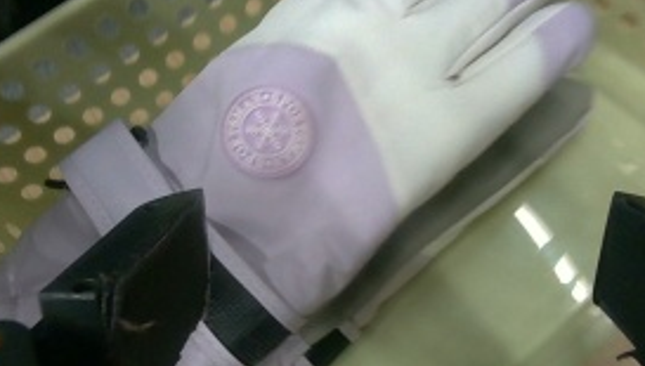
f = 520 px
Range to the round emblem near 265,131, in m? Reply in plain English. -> Looking through the camera, the round emblem near 265,131 is about 0.166 m away.
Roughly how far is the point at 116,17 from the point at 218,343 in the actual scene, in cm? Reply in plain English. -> distance from the point at 116,17 to the point at 218,343 is roughly 14.4 cm
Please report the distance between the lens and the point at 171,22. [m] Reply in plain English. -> The z-distance from the camera to the point at 171,22 is 0.231 m.
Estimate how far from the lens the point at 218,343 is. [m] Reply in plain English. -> The distance from the camera to the point at 218,343 is 0.147 m.
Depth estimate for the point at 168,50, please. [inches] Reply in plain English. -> The point at 168,50 lies at roughly 9.4 in from the camera.
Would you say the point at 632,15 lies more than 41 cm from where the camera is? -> No
